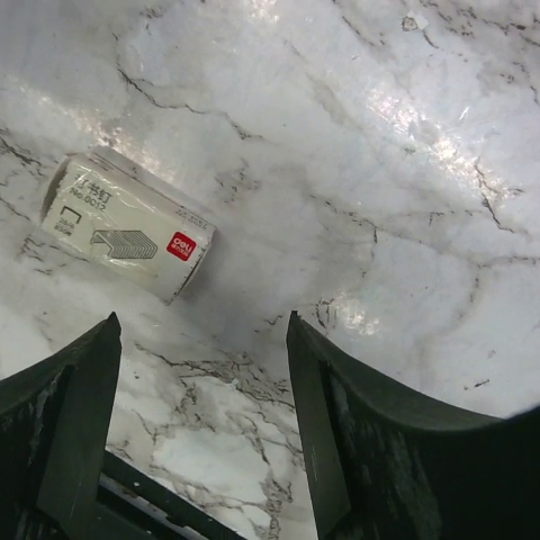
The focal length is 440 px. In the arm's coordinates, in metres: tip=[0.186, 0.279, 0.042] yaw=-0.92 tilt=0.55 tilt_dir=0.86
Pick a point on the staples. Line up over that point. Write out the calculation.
Staples: pixel (126, 225)
Spot straight below the gripper: (215, 296)
Error right in the image ≈ -0.028 m
Error up in the image ≈ 0.033 m
Image right, in the arm's axes = (cos(yaw), sin(yaw)) = (cos(-0.92), sin(-0.92)) = (0.606, -0.796)
Image up, in the arm's axes = (-sin(yaw), cos(yaw)) = (0.796, 0.606)
Move = error right × image right + error up × image up = -0.028 × (0.606, -0.796) + 0.033 × (0.796, 0.606) = (0.009, 0.042) m
Target = tip + move = (0.186, 0.279) + (0.009, 0.042) = (0.195, 0.321) m
Length of the move = √(0.009² + 0.042²) = 0.043 m
Lined up already (within 0.02 m)? 0.043 ≥ 0.02, so no
